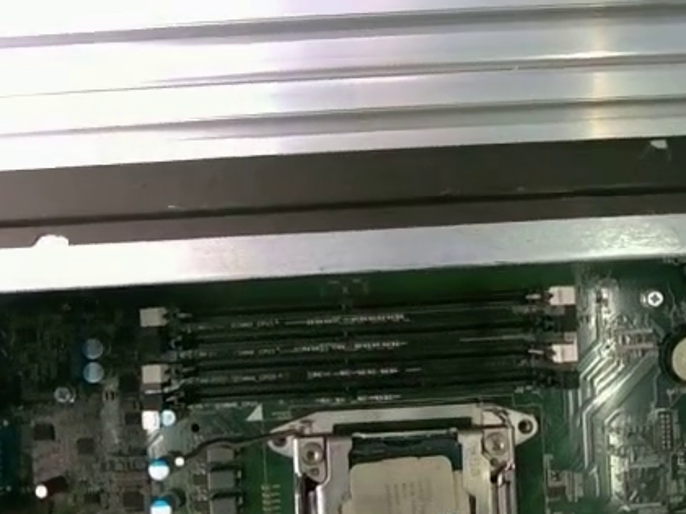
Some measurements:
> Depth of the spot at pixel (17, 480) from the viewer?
Its depth is about 24.9 cm.
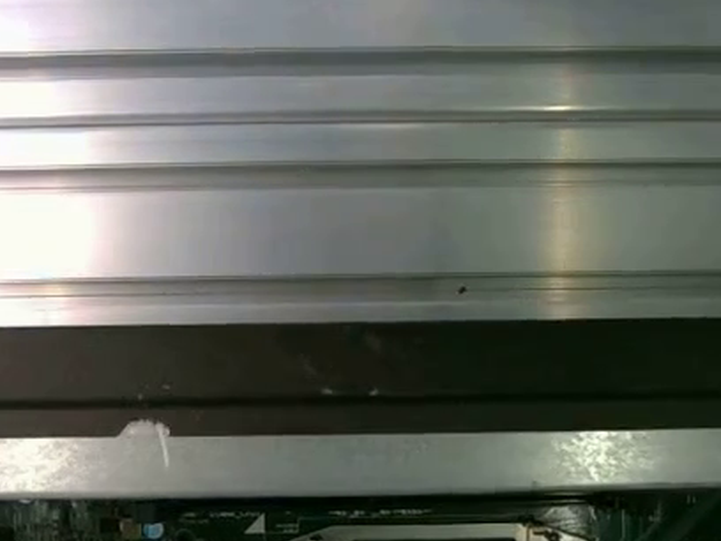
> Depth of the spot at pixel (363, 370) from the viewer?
Its depth is about 7.3 cm.
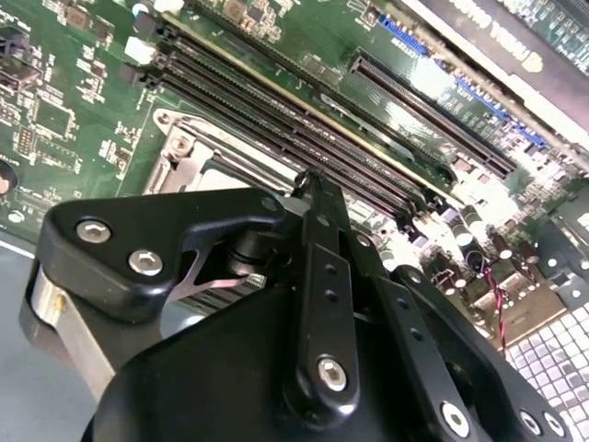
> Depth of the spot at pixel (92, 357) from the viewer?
Its depth is about 6.8 cm.
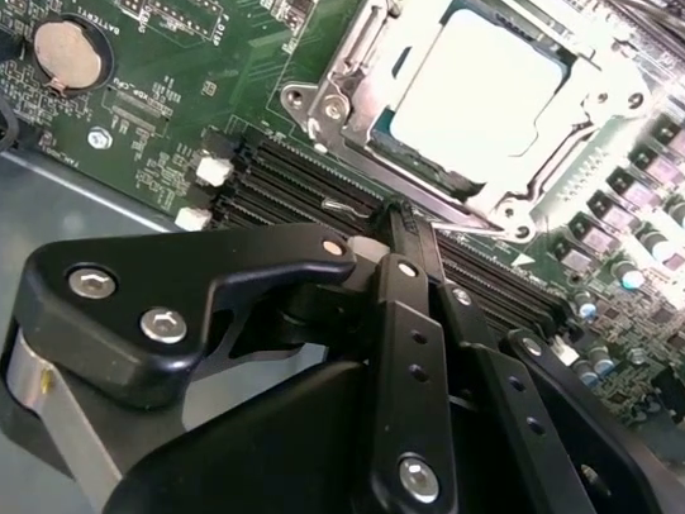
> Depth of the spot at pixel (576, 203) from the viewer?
Its depth is about 17.8 cm.
